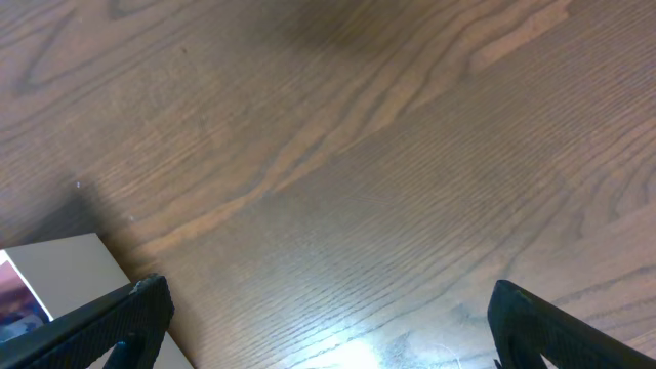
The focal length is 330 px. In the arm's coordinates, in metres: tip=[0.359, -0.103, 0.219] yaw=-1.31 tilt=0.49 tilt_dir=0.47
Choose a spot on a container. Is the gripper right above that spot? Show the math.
Container: pixel (62, 269)
Where the gripper would land: (351, 230)
Error right in the image: about -0.252 m
Error up in the image: about -0.032 m
Image right, in the arm's axes = (cos(yaw), sin(yaw)) = (cos(-1.31), sin(-1.31)) = (0.258, -0.966)
Image up, in the arm's axes = (-sin(yaw), cos(yaw)) = (0.966, 0.258)
Move = error right * image right + error up * image up = -0.252 * (0.258, -0.966) + (-0.032) * (0.966, 0.258) = (-0.096, 0.235) m
Target = tip + move = (0.359, -0.103) + (-0.096, 0.235) = (0.263, 0.132) m
Length of the move = sqrt((-0.096)^2 + 0.235^2) = 0.254 m
Lined up (within 0.02 m)? 0.254 >= 0.02, so no
